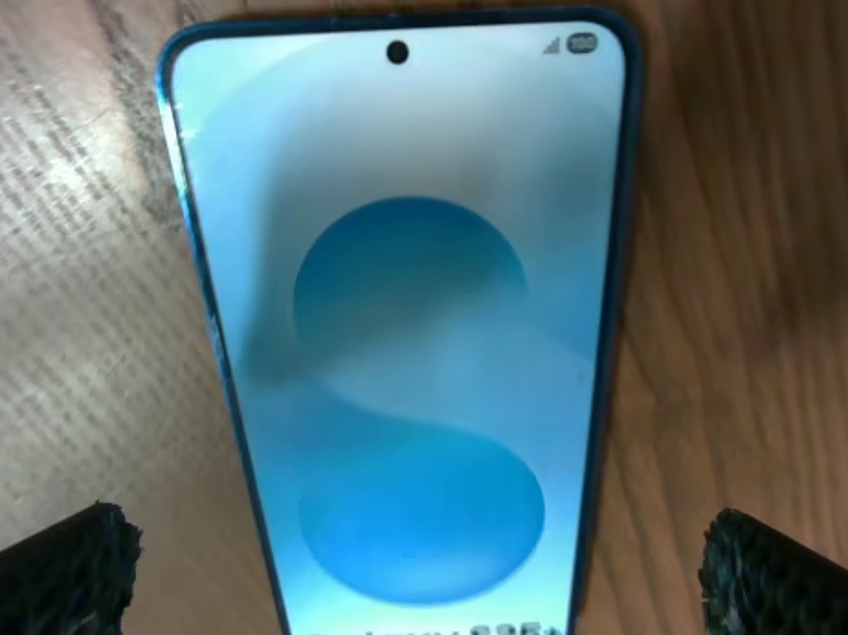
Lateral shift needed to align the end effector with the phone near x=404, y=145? 2 mm to the left
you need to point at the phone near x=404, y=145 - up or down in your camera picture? up
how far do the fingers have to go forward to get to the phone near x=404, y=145 32 mm
